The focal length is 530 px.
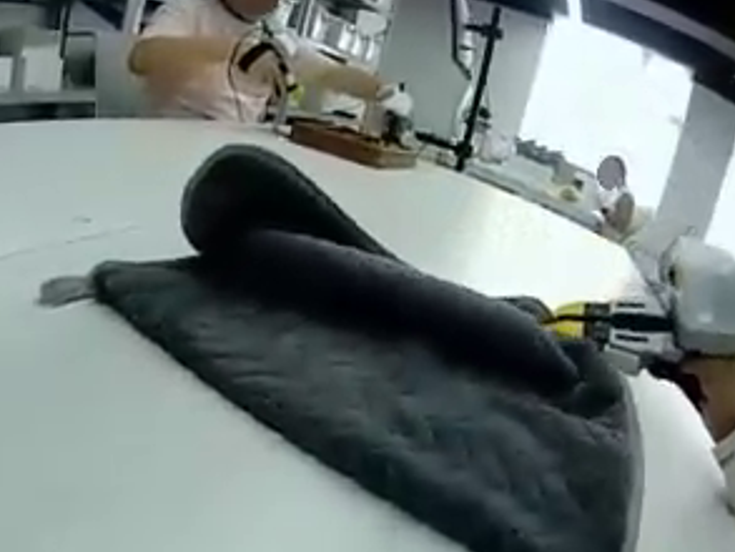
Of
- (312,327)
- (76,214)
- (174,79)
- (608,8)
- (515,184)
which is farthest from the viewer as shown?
(608,8)

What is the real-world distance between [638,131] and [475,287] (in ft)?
18.182

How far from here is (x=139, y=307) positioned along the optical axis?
0.912ft

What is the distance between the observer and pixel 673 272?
0.358m

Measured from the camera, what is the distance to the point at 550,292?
67.8 cm

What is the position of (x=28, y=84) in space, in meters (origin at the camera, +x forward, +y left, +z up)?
(2.017, 1.510, 0.990)

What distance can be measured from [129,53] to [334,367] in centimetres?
147.2

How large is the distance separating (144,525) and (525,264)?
72.1 cm

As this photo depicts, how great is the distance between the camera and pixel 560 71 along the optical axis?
5.181 meters

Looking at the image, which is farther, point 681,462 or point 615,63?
point 615,63

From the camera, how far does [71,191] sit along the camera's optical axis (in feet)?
1.592

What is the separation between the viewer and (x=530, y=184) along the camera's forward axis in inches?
121.25

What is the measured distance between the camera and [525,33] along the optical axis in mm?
5261

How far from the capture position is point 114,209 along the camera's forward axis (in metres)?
0.465

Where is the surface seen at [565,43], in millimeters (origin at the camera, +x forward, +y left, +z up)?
(5087, -2246, 2539)

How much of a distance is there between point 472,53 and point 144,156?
5.945ft

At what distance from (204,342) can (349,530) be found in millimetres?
126

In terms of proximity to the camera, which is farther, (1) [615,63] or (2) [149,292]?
(1) [615,63]

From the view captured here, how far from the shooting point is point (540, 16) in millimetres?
5158

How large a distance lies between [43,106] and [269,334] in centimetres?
281.7

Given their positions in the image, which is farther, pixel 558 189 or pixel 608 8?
pixel 608 8

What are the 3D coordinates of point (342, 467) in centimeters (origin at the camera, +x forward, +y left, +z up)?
(22.3, 0.9, -8.4)

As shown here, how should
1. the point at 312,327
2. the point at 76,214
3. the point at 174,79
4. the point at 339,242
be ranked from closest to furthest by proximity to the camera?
the point at 312,327 < the point at 339,242 < the point at 76,214 < the point at 174,79
